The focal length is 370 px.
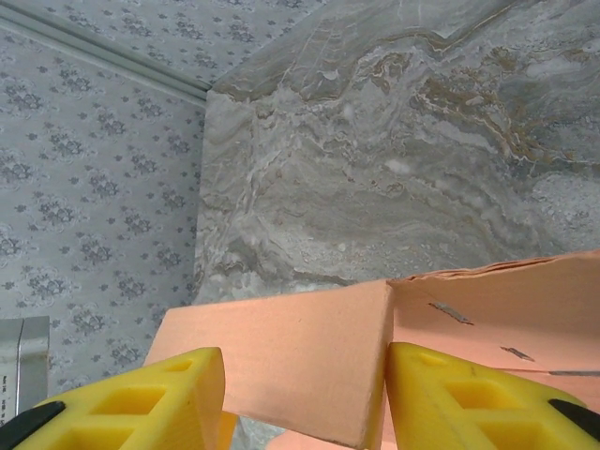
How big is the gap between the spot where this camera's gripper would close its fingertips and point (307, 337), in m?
0.010

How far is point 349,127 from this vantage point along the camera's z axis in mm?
457

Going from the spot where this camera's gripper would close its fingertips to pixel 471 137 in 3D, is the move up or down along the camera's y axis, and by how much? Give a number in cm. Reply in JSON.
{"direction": "up", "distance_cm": 11.9}

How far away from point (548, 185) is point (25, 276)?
67.6 cm

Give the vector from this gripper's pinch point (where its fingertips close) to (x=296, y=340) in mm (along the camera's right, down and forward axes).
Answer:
(-2, -2, 12)

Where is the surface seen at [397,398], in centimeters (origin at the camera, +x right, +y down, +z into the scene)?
(2.2, 4.0, 8.4)

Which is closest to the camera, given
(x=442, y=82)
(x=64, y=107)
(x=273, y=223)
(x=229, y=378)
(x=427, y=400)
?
(x=427, y=400)

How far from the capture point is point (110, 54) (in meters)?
0.650

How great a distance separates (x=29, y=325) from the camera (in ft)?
0.494

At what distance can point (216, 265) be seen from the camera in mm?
636

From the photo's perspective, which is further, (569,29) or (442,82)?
(442,82)

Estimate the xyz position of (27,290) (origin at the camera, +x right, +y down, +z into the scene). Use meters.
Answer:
(-0.413, 0.098, 0.547)

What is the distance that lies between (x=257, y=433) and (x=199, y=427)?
1.635 feet

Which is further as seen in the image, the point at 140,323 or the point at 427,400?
the point at 140,323

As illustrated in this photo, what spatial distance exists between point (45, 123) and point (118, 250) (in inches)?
9.30

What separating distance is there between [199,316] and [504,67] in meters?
0.341

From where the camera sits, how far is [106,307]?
0.620m

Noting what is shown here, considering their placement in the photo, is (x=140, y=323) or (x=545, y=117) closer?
(x=545, y=117)

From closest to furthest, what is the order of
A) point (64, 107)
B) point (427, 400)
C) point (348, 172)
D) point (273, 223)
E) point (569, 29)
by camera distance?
1. point (427, 400)
2. point (569, 29)
3. point (348, 172)
4. point (273, 223)
5. point (64, 107)

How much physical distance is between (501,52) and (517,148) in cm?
9.6

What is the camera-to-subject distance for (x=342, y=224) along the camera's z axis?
0.446 metres

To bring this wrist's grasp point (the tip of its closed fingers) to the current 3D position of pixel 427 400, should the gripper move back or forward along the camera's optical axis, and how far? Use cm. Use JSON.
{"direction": "back", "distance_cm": 2.8}

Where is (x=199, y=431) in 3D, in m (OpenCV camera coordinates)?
(-0.021, 0.043, 0.075)

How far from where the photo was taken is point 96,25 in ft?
1.990

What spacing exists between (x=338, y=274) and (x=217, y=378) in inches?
14.09

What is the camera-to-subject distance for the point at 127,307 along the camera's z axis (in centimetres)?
64.4

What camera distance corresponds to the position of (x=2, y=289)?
526 mm
